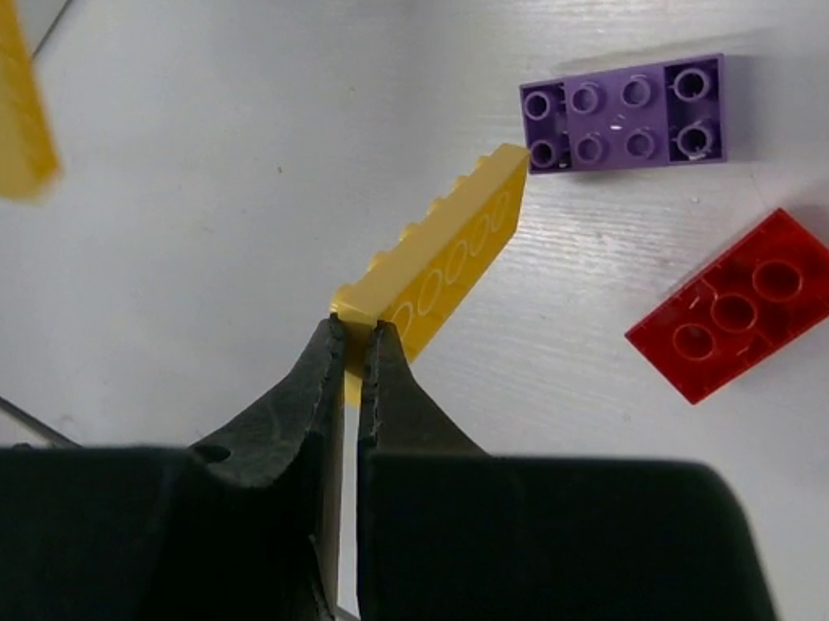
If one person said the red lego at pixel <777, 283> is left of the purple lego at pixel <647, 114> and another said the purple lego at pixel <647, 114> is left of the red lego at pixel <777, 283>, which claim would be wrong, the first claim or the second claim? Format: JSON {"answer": "the first claim"}
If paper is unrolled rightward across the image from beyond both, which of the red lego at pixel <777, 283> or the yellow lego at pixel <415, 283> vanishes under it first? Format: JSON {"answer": "the yellow lego"}
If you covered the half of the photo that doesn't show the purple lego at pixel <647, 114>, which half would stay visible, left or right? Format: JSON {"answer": "right"}
